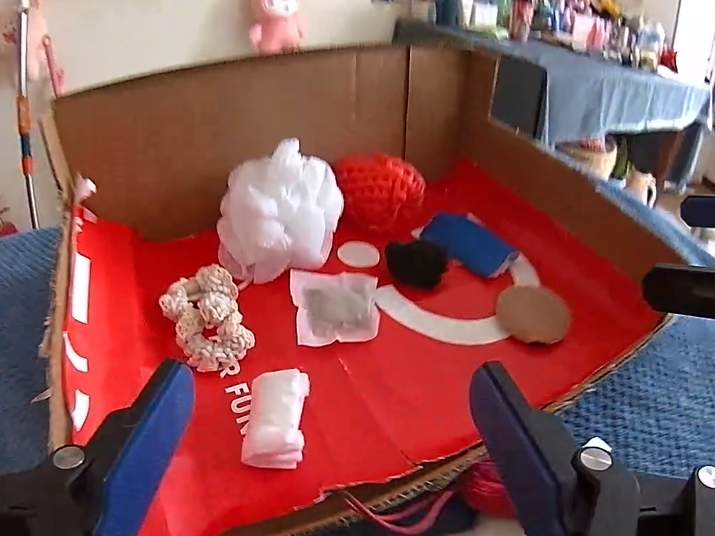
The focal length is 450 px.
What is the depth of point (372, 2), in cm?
129.0
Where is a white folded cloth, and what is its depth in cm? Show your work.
Position in the image: (276, 418)
Edge pixels: (247, 416), (301, 420)
Size in the image = sqrt((301 - 247)^2 + (420 - 416)^2) = 54 px
Actual size ≈ 2.6 cm
Distance = focal length * actual size / size in the image = 450 * 2.6 / 54 = 21.7 cm
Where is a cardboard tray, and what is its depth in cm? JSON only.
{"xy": [260, 135], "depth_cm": 33.3}
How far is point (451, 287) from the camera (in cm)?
30.7
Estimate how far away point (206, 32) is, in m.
1.144
